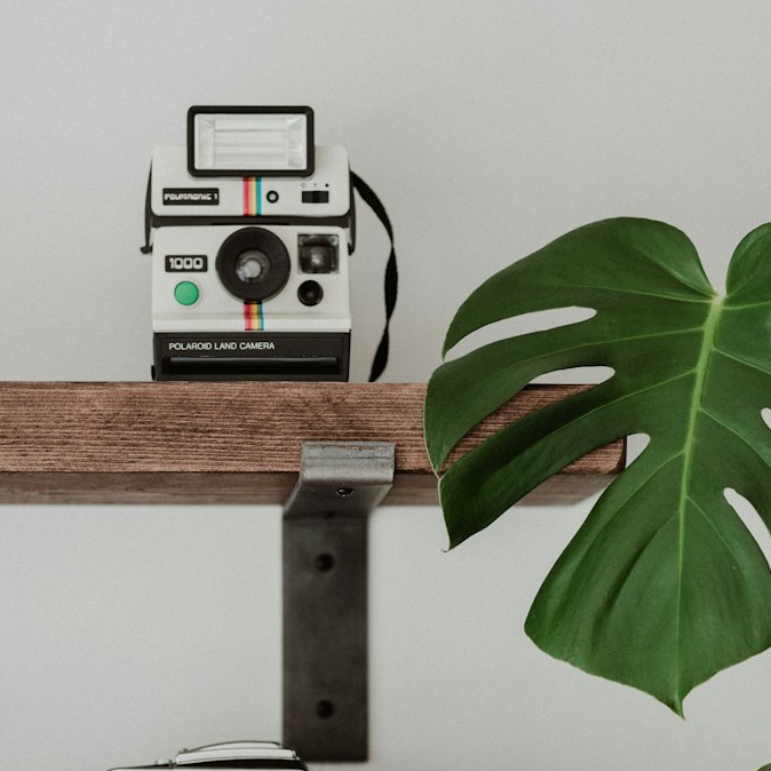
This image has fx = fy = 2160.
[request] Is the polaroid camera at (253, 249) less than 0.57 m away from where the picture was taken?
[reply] No
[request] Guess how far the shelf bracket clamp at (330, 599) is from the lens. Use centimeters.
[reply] 116 cm
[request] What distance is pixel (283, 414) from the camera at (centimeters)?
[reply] 101 cm
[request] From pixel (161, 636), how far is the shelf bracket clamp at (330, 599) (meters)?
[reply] 0.09 m
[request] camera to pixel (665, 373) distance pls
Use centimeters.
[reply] 93 cm
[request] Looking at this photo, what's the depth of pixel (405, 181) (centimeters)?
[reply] 117 cm
